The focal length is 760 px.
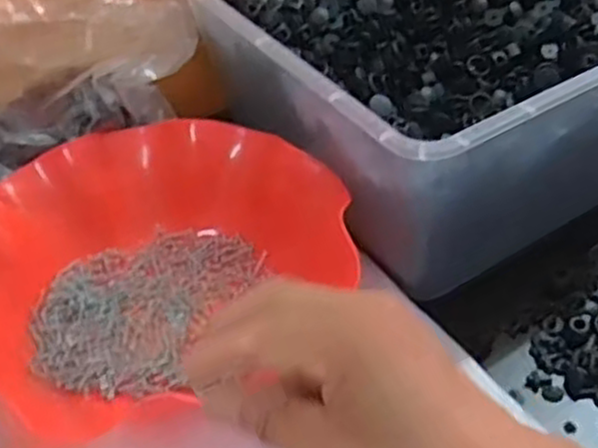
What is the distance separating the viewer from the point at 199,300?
1.526 ft

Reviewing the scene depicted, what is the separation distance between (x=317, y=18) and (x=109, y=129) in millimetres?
156

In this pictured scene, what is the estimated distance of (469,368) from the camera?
41.4cm

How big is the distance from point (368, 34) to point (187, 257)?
7.67 inches

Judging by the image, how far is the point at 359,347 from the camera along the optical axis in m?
0.260

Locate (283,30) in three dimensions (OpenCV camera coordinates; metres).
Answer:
(-0.010, -0.125, 0.487)

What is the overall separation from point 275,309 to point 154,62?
24.9cm

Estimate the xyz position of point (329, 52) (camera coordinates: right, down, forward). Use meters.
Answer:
(0.021, -0.115, 0.502)

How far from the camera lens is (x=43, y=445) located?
380 millimetres

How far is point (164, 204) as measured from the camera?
500 millimetres

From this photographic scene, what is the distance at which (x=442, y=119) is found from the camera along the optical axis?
1.569 ft

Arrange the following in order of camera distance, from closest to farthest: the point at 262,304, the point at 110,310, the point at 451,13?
the point at 262,304 → the point at 110,310 → the point at 451,13

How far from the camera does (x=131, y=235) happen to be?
49.9 cm

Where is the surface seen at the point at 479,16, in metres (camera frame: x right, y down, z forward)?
(0.131, -0.150, 0.533)

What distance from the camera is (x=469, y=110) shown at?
478mm

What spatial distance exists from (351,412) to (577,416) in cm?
19.8

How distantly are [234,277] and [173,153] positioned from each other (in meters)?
0.093

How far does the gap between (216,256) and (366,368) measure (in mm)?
248

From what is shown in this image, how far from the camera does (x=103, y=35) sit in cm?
54.0

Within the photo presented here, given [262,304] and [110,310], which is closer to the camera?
[262,304]

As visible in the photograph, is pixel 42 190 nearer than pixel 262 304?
No

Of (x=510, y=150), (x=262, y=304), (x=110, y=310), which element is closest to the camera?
(x=262, y=304)

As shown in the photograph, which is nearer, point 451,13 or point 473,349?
point 473,349
